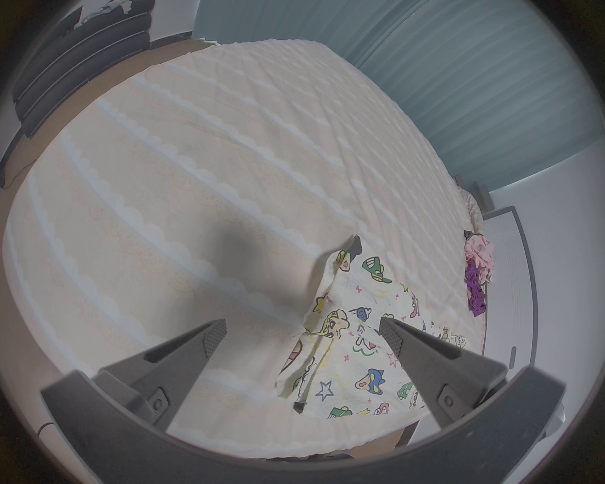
distance from camera to the spot at pixel (199, 263), in millimeters? Just the number. 129
Does the spot at pixel (186, 247) sit beyond the 60 mm mark from the camera? (yes/no) Yes
Work out how far the spot at pixel (388, 286) is from the camera's viewpoint. Measure in millimeters. Just the number. 186
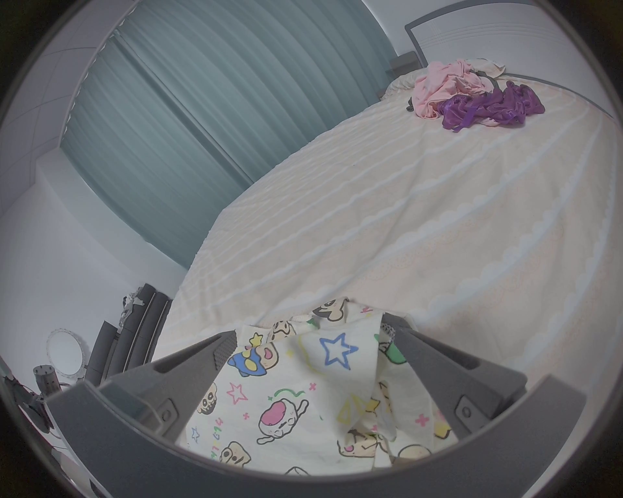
distance from camera to the spot at pixel (165, 236), in millimeters? Just the number. 1630
Does the spot at pixel (326, 274) sit beyond the 380 mm mark from the camera? (yes/no) No
Work out how far the spot at pixel (181, 192) is from the camera's viewpoint. Measure in millimeters. Just the number. 1363
